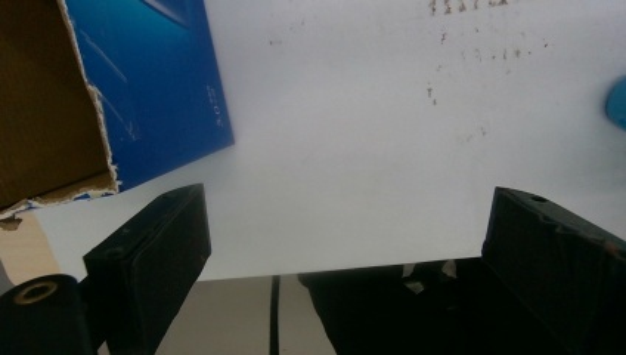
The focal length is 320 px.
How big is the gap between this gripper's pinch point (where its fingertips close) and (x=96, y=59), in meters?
0.121

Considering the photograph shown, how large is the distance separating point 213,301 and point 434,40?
1154 millimetres

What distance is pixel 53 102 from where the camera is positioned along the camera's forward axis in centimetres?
22.1

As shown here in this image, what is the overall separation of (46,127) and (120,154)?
0.117m

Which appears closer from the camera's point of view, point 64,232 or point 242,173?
point 242,173

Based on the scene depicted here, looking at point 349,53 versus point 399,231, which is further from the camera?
point 399,231

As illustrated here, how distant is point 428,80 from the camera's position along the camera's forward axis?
10.85 inches

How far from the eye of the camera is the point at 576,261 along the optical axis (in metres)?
0.064

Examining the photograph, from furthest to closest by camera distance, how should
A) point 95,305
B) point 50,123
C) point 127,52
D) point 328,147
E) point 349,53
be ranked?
point 328,147 → point 349,53 → point 50,123 → point 127,52 → point 95,305

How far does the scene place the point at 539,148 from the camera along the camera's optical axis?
0.283 meters

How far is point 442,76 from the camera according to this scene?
27.4 centimetres

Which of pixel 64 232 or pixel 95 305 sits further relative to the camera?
pixel 64 232

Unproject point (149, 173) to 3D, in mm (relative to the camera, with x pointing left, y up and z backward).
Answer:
(85, 2, -166)

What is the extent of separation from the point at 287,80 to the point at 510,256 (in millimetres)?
238

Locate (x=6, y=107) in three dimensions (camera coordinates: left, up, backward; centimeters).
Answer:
(18.3, 4.2, -19.1)

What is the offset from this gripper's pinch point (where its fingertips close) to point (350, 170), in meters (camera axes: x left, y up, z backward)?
(-0.025, 0.014, -0.187)

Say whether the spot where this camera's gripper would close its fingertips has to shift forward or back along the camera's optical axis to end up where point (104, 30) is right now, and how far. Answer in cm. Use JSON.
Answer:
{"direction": "forward", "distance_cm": 3.0}

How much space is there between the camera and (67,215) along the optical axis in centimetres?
33.6

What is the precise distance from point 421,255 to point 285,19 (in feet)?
0.826

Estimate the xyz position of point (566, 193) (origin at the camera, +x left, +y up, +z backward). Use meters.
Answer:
(-0.232, -0.014, -0.291)

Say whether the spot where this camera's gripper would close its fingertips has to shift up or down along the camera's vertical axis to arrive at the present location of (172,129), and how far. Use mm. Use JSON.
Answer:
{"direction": "up", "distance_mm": 37}

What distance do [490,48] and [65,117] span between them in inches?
13.20

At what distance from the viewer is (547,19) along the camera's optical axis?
0.258 meters

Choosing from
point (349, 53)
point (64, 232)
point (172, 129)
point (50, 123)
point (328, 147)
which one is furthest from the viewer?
point (64, 232)

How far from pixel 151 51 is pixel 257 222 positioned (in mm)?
185

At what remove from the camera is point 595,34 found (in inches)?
10.16

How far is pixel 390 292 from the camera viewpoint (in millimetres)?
496
